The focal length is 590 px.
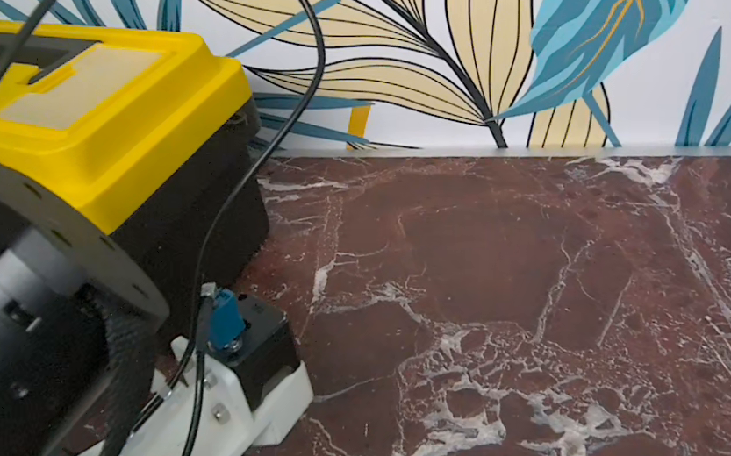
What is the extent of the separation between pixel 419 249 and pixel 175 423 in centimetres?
30.2

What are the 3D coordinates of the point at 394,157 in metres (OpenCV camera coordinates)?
(0.030, -0.067, 0.586)

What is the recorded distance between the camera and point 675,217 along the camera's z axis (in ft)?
1.529

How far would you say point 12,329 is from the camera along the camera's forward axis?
13.2 centimetres

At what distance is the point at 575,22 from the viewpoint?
1.664 feet

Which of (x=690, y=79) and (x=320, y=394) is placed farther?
(x=690, y=79)

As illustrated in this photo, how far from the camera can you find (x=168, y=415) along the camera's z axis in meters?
0.216

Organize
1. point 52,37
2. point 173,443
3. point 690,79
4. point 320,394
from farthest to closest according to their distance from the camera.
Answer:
point 690,79 → point 52,37 → point 320,394 → point 173,443

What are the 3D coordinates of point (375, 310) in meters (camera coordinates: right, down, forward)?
(0.008, 0.057, 0.455)

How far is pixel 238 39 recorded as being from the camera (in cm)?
59.0

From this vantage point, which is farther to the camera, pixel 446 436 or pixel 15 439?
pixel 446 436

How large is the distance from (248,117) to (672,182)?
1.173 ft

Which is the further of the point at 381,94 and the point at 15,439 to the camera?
the point at 381,94

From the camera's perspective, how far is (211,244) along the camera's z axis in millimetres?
455

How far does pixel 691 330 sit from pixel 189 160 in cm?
35.4

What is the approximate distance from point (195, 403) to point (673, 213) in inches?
16.12

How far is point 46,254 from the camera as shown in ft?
0.436

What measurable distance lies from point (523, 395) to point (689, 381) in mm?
103

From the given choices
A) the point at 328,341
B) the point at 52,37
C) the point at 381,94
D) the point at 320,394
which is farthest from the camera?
the point at 381,94

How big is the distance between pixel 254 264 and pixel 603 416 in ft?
0.964

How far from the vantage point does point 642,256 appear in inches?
17.53

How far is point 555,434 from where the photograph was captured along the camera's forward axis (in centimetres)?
36.3

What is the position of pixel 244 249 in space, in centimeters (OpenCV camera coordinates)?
(-9.9, 1.5, 50.0)
